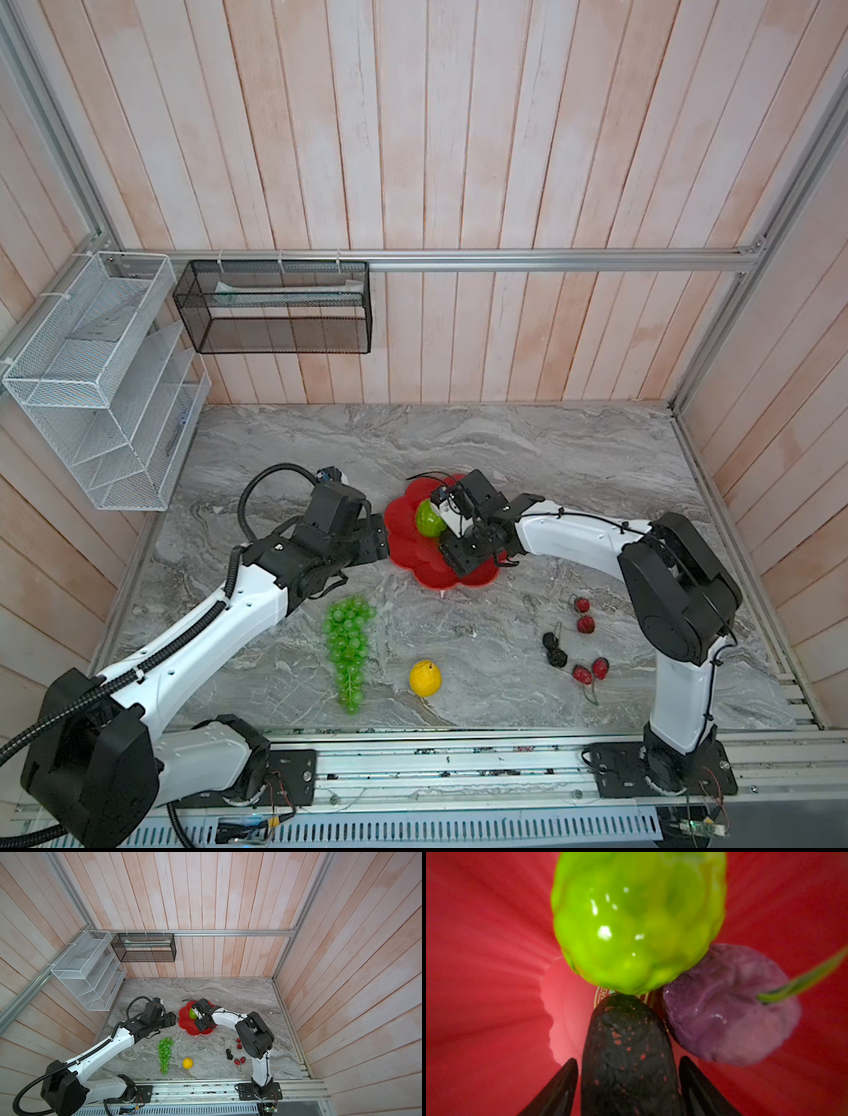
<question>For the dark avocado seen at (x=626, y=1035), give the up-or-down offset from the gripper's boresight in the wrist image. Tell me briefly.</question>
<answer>Jog 4.0 centimetres up.</answer>
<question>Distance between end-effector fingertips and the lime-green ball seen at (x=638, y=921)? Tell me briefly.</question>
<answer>Around 8.6 centimetres, I'd say.</answer>
